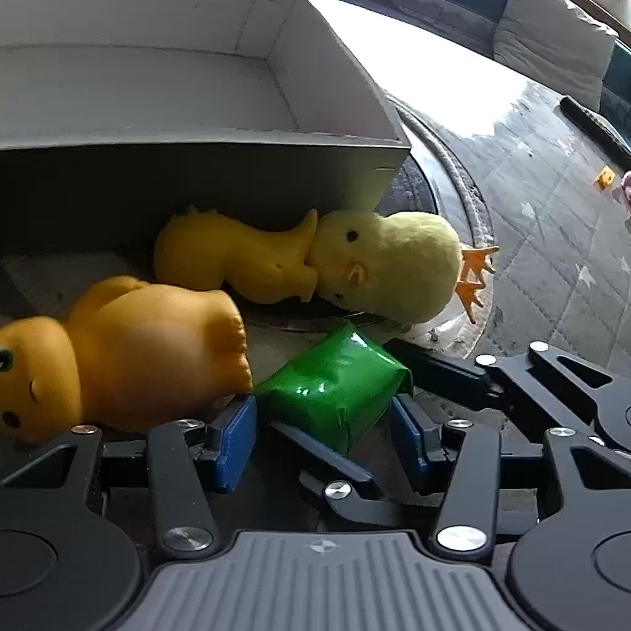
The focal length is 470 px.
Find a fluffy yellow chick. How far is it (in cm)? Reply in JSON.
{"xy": [392, 267], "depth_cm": 20.6}
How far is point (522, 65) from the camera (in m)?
1.651
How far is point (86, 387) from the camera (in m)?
0.126
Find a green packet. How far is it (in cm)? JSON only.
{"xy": [335, 393], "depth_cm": 16.7}
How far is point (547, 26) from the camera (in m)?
1.580
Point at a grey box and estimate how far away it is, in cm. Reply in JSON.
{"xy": [120, 188], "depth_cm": 16.4}
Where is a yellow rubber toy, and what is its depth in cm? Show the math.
Location: (234, 257)
Edges: (153, 255), (307, 257)
Apparent size = √((307 − 153)² + (257 − 255)²) = 154 px
True size ≈ 6.6 cm
Distance = focal length × true size / apparent size = 470 × 6.6 / 154 = 20.1 cm
